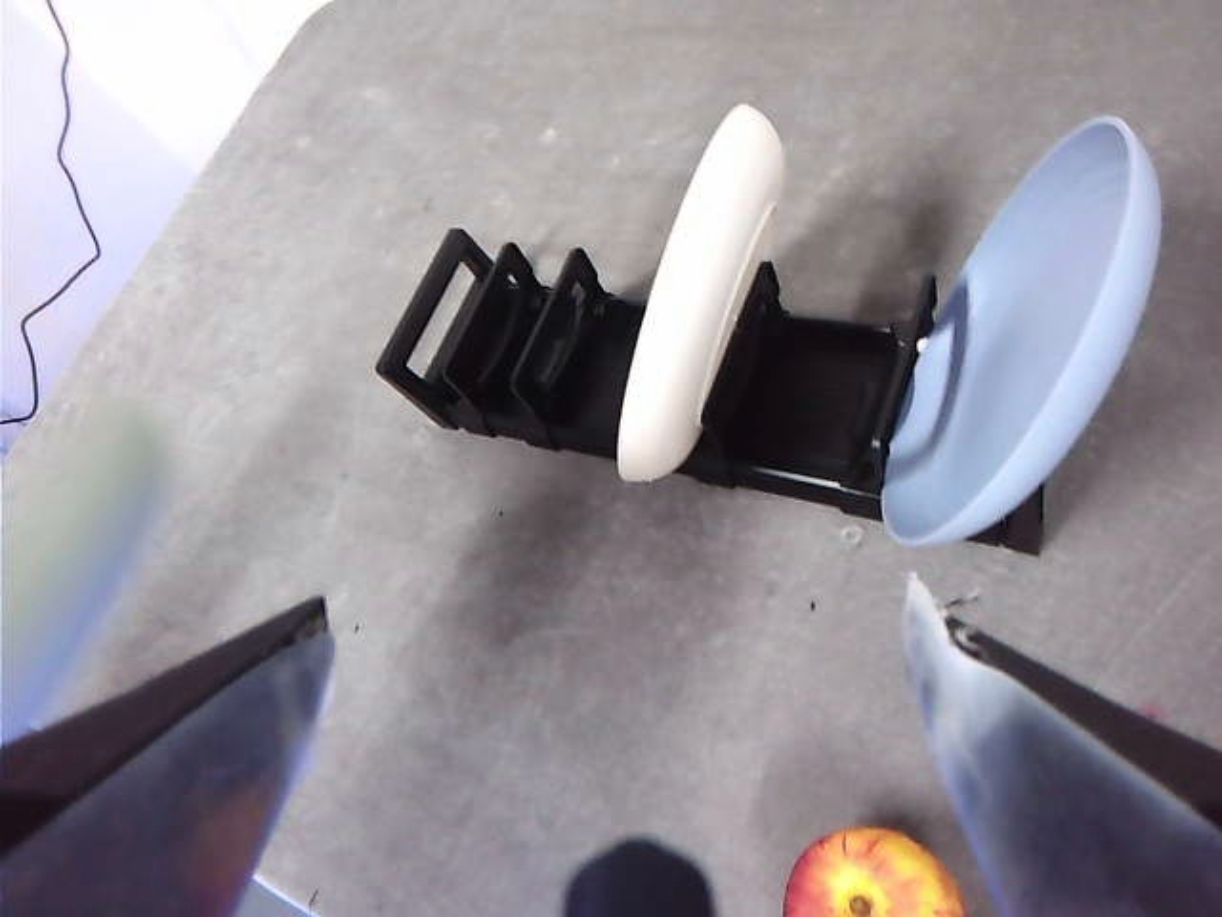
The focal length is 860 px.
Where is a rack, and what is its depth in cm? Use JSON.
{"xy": [575, 365], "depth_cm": 57.4}
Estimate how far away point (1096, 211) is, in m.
0.369
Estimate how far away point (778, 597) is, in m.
0.471
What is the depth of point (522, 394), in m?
0.525
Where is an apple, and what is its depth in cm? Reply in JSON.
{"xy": [873, 877], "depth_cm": 34.2}
